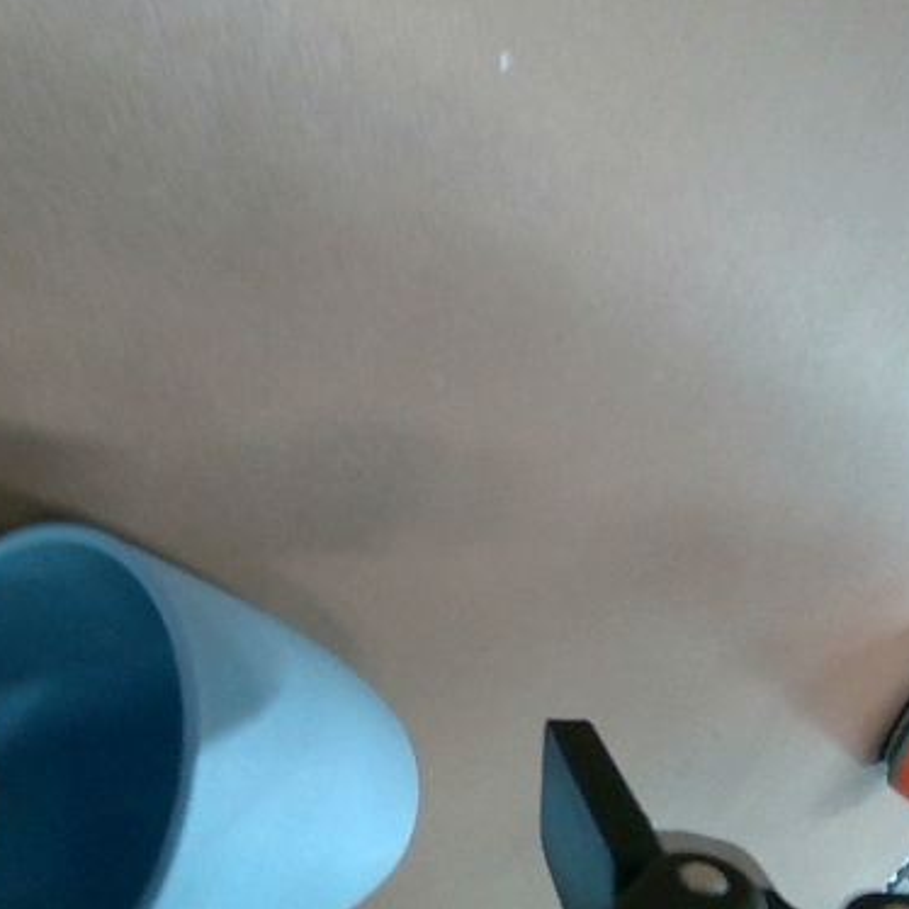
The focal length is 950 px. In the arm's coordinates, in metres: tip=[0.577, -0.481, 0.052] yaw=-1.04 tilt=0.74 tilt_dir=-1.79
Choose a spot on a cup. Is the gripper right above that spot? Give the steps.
Cup: pixel (273, 761)
Going straight down, the gripper lands at: (266, 772)
Error right in the image ~ 0.002 m
Error up in the image ~ 0.003 m
Image right, in the arm's axes = (cos(yaw), sin(yaw)) = (cos(-1.04), sin(-1.04)) = (0.506, -0.862)
Image up, in the arm's axes = (-sin(yaw), cos(yaw)) = (0.862, 0.506)
Move = error right * image right + error up * image up = 0.002 * (0.506, -0.862) + 0.003 * (0.862, 0.506) = (0.004, 0.000) m
Goal = tip + move = (0.577, -0.481) + (0.004, 0.000) = (0.581, -0.481) m
Distance to move = sqrt(0.004**2 + 0.000**2) = 0.004 m
Lined up (within 0.02 m)? 0.004 < 0.02, so yes
